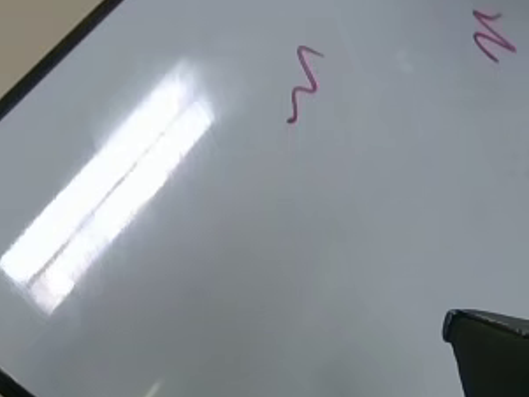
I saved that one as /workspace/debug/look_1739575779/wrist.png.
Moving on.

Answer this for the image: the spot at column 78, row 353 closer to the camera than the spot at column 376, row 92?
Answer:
yes
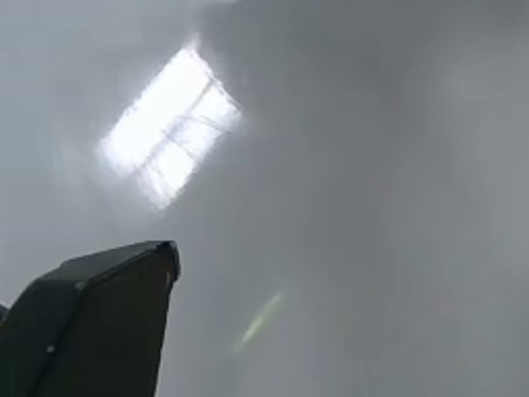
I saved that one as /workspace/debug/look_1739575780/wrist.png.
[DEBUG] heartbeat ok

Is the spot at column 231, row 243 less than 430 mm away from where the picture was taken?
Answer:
yes
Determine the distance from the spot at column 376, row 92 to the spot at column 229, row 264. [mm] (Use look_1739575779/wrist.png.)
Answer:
87 mm
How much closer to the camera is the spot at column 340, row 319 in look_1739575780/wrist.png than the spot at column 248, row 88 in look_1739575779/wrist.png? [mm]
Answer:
35 mm
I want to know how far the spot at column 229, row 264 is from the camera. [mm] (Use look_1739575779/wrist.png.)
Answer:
206 mm
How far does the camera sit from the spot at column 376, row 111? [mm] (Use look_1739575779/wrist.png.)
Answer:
249 mm
